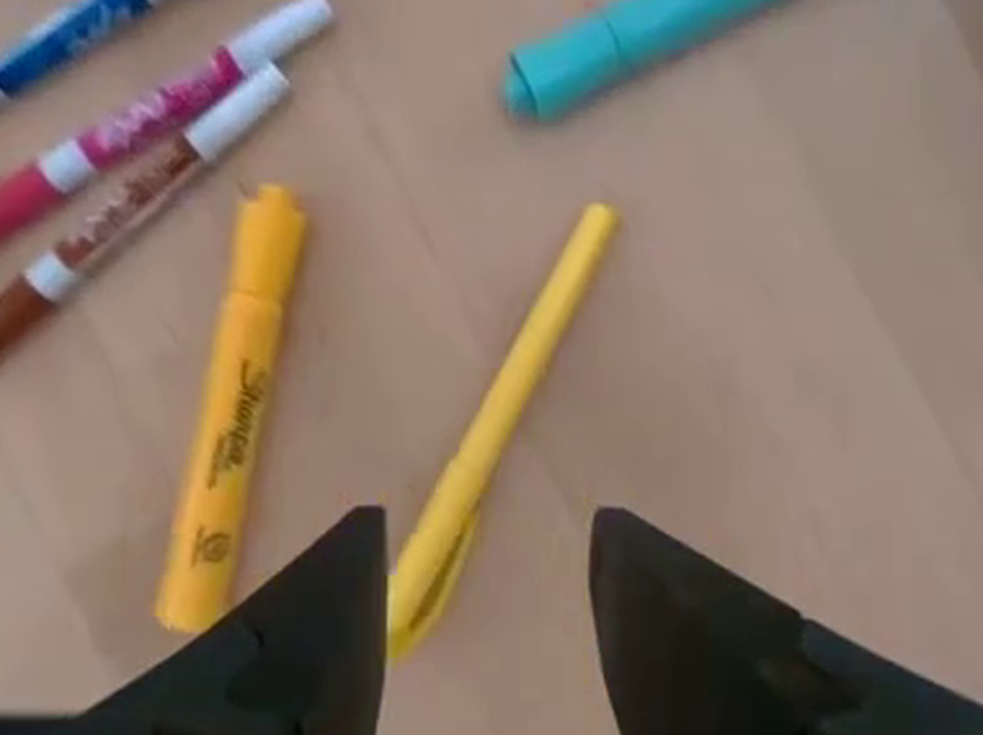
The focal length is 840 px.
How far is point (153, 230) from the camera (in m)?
0.23
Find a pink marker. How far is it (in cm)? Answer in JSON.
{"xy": [112, 140], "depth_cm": 22.4}
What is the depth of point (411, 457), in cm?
22.9
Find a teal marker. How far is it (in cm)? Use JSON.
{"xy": [651, 24], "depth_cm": 19.9}
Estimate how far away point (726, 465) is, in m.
0.22
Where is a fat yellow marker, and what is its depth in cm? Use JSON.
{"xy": [192, 602], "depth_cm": 22.4}
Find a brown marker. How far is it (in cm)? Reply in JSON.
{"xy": [65, 266], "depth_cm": 22.8}
